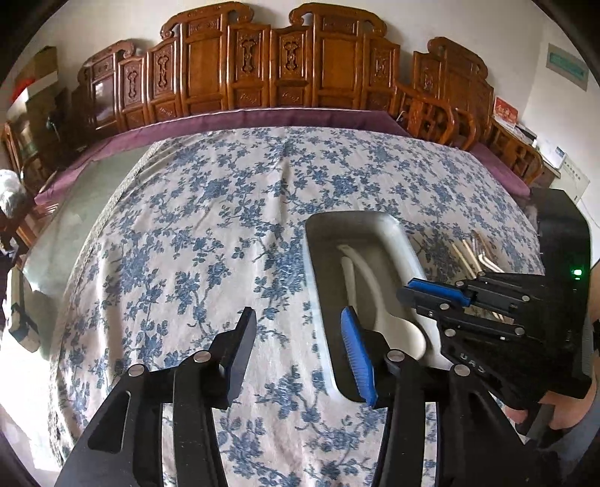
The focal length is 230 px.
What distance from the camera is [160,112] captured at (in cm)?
93.3

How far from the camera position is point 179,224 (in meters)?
0.321

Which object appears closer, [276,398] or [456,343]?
[456,343]

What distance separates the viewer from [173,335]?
22.0 cm

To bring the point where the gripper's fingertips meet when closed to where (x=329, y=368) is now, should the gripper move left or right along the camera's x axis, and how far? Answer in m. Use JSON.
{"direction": "right", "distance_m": 0.024}

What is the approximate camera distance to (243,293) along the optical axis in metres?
0.258

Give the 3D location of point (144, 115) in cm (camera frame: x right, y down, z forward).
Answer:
(-89.3, -80.4, 91.5)

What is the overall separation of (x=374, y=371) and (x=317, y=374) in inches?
5.99

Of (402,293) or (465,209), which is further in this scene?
(465,209)

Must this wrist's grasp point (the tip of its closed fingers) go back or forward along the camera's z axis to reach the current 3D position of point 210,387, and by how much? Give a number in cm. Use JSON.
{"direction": "back", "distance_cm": 6.3}

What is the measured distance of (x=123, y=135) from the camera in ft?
2.920

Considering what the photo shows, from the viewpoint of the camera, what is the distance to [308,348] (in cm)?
22.5

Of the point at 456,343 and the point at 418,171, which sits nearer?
the point at 456,343

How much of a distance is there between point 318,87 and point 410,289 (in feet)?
3.903

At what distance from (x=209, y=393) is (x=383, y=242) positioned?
28.4 cm

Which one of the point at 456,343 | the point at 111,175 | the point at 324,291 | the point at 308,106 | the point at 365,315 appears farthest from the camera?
the point at 308,106

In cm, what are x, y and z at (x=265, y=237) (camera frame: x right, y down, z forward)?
(-4.6, -2.3, 30.8)

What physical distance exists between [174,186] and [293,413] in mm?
417

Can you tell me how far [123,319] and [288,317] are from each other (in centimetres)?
21.2

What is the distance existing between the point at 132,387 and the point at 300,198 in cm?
34.5

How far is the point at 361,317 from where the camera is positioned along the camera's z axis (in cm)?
24.0

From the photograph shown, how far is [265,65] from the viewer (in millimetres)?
863

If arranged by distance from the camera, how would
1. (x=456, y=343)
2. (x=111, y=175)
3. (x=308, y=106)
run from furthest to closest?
(x=308, y=106), (x=111, y=175), (x=456, y=343)

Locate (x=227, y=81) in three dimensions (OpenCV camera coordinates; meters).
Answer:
(-0.371, -0.892, 0.892)

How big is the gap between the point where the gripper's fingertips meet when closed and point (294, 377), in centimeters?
11.4

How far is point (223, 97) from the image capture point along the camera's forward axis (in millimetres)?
949

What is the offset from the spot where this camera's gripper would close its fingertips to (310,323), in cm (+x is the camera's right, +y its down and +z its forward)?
(1.2, 3.9, 11.0)
